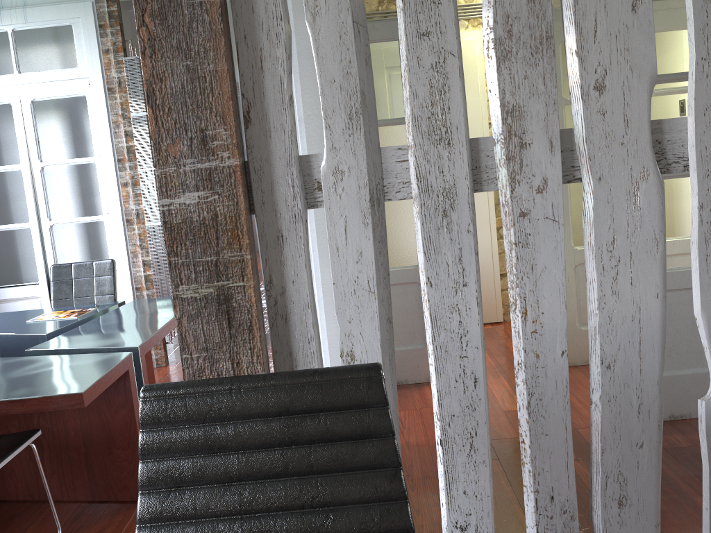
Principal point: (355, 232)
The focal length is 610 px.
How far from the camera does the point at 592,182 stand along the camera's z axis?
1.33 metres

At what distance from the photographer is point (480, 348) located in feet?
4.49

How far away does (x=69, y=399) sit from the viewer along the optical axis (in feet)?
7.19

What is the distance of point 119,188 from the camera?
4.51 meters

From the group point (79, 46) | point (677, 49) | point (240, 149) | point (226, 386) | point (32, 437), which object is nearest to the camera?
point (226, 386)

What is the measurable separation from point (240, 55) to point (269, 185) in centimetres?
28

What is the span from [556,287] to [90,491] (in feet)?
7.71

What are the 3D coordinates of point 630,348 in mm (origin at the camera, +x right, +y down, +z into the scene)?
(610, 258, 1366)

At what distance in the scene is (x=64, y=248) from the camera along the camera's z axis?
16.1 feet

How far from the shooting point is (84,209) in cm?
489

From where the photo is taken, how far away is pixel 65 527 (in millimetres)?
2539

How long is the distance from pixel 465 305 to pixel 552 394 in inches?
11.2

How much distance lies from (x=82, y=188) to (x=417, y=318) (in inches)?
115

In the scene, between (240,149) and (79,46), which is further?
(79,46)

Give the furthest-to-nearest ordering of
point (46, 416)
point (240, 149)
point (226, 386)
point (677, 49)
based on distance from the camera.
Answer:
point (677, 49)
point (46, 416)
point (240, 149)
point (226, 386)

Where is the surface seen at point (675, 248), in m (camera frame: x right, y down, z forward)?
(1.94, 0.10, 3.72)

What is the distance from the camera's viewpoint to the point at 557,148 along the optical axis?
1317 millimetres

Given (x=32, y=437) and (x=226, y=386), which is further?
(x=32, y=437)

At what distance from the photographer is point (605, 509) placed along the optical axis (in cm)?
141

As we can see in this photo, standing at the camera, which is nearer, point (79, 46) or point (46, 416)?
point (46, 416)

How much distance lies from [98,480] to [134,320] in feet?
2.76

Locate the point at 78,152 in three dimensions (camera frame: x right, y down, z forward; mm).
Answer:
(-2178, -629, 4839)

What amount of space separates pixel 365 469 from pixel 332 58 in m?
0.81
